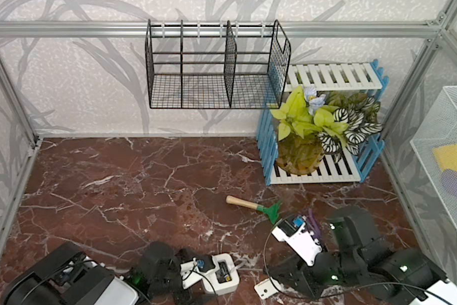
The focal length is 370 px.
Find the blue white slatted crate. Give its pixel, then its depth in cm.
(352, 166), 112.9 cm
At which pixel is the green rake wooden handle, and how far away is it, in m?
(273, 210), 1.042 m
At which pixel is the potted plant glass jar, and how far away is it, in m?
(313, 126), 0.921 m
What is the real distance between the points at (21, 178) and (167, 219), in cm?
51.4
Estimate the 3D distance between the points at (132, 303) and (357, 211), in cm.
42.5
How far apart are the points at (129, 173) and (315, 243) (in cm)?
64.9
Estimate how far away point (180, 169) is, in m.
1.149
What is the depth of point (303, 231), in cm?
65.7
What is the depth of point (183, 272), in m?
0.802
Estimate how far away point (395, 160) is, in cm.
121.8
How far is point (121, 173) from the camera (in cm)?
113.9
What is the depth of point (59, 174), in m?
1.139
